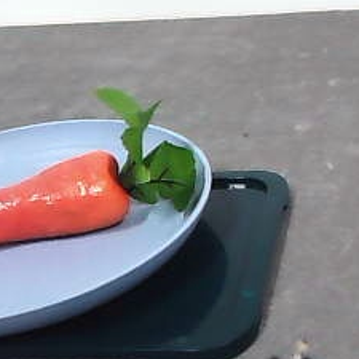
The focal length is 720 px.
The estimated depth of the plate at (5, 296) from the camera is 36.8 cm.
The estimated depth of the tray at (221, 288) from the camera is 34.9 cm.
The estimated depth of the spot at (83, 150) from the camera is 46.8 cm.
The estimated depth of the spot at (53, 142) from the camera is 47.7 cm.
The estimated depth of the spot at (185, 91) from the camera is 60.5 cm.
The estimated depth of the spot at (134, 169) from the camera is 39.5 cm.
